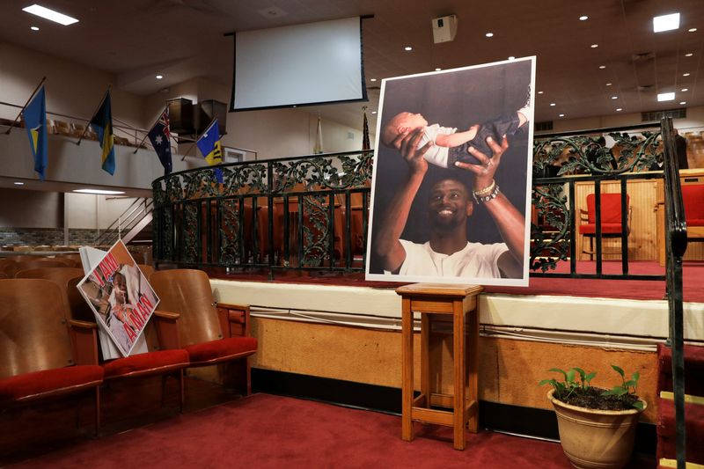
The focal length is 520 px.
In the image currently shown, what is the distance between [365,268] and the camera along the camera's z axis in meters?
3.35

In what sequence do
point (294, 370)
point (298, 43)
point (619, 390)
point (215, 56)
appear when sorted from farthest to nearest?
1. point (215, 56)
2. point (298, 43)
3. point (294, 370)
4. point (619, 390)

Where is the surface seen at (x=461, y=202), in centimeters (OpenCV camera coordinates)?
(63, -18, 303)

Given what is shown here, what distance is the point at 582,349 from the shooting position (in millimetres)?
2867

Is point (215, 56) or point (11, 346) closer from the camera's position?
point (11, 346)

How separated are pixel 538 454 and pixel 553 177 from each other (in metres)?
1.54

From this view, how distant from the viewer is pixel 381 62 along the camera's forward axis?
38.9 feet

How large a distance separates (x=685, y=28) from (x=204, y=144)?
965 cm

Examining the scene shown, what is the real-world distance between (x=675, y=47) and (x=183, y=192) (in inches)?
424

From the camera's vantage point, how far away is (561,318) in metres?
2.88

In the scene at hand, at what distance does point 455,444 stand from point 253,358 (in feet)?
5.96

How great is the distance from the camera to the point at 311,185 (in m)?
3.93

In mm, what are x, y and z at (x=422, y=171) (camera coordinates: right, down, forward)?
(430, -385, 3182)

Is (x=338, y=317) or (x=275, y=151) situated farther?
(x=275, y=151)

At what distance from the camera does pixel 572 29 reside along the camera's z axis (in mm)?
10031

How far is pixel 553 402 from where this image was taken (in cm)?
257

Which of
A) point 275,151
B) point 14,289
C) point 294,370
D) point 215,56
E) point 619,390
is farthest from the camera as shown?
point 275,151

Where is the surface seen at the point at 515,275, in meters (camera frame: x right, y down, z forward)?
(0.89, 0.22, 2.84)

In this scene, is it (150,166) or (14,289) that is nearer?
(14,289)

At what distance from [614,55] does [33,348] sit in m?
12.1

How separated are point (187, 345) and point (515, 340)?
2267 mm

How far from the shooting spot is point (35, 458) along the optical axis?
109 inches

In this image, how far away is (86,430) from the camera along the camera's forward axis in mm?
3168
